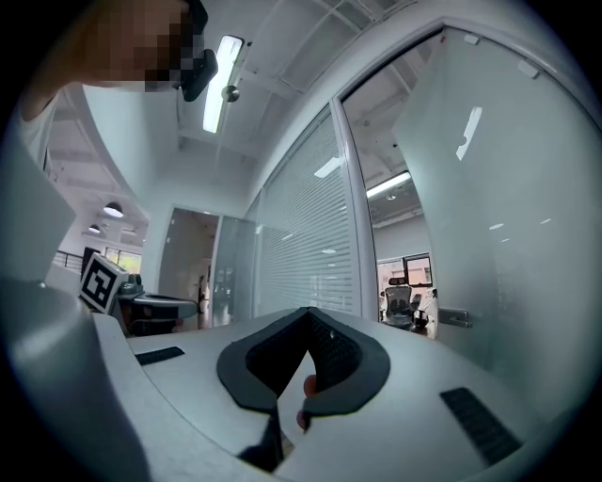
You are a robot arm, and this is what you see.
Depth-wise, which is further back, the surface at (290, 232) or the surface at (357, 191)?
Comparing the surface at (357, 191) and the surface at (290, 232), the more distant object is the surface at (290, 232).

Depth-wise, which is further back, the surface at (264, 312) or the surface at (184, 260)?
Comparing the surface at (184, 260) and the surface at (264, 312), the more distant object is the surface at (184, 260).

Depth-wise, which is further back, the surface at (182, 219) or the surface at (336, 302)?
Comparing the surface at (336, 302) and the surface at (182, 219), the more distant object is the surface at (182, 219).

